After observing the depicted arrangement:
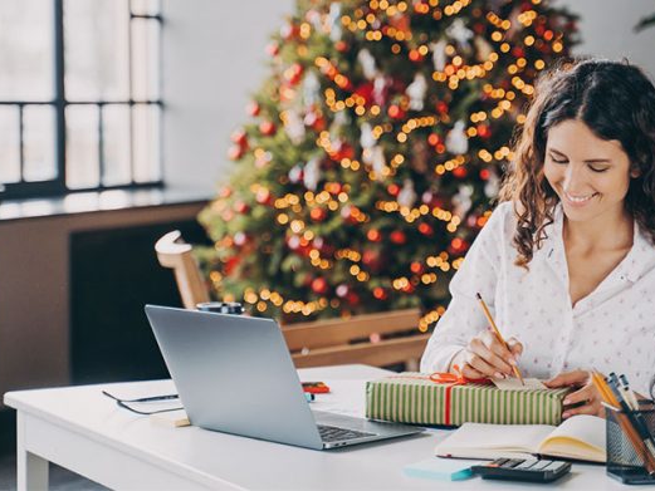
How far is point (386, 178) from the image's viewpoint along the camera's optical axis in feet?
14.6

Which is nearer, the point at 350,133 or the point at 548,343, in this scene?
the point at 548,343

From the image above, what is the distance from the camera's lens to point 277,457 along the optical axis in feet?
6.06

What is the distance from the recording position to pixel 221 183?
513 cm

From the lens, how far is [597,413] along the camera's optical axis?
2.00 m

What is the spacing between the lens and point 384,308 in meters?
4.55

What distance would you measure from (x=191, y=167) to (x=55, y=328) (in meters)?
1.34

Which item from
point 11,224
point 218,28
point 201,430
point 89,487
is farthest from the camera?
point 218,28

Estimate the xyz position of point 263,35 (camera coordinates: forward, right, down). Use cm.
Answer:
(603, -31, -101)

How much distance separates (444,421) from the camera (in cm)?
205

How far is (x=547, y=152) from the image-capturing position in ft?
7.21

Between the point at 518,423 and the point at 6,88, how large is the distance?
13.3 ft

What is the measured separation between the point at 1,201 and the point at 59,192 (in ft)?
1.26

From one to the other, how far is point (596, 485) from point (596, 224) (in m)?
0.71

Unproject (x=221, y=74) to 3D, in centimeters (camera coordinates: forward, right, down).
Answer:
(616, -52, -84)

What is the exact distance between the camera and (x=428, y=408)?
206 centimetres

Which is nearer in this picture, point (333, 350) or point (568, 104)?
point (568, 104)

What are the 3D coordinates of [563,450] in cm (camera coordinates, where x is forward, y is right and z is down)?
(180, 34, 29)

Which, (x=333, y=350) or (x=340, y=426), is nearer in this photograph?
(x=340, y=426)

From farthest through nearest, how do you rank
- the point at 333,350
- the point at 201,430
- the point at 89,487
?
the point at 89,487, the point at 333,350, the point at 201,430

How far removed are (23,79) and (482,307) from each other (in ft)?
12.8

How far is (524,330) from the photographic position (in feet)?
7.54

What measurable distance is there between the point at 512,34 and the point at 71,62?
227 cm
